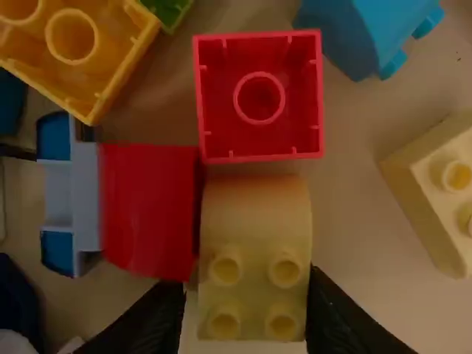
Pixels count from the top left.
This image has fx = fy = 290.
the cream block at (x=254, y=236) width, estimated: 30 mm.
the cream block at (x=254, y=236) tip-to-tip length: 47 mm.
